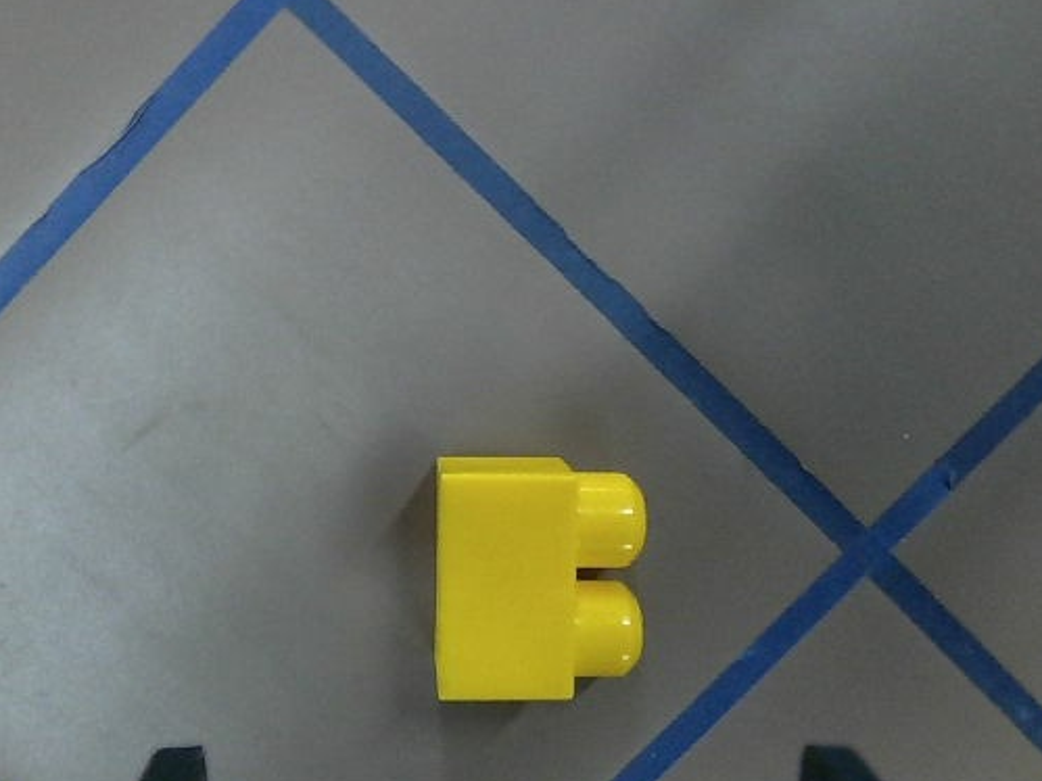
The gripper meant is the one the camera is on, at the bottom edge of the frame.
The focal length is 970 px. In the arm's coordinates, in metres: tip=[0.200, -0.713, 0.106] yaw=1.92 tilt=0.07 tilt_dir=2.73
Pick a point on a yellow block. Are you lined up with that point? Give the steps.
Yellow block: at (525, 627)
Where the gripper would land: (466, 604)
Error right in the picture ≈ 0.016 m
Error up in the picture ≈ -0.007 m
Picture right, in the arm's axes = (cos(yaw), sin(yaw)) = (cos(1.92), sin(1.92)) = (-0.342, 0.940)
Picture up, in the arm's axes = (-sin(yaw), cos(yaw)) = (-0.940, -0.342)
Move = error right × picture right + error up × picture up = 0.016 × (-0.342, 0.940) + (-0.007) × (-0.940, -0.342) = (0.001, 0.017) m
Goal = tip + move = (0.200, -0.713) + (0.001, 0.017) = (0.201, -0.696) m
Distance to move = √(0.001² + 0.017²) = 0.017 m
Lined up (within 0.02 m)? 0.017 < 0.02, so yes
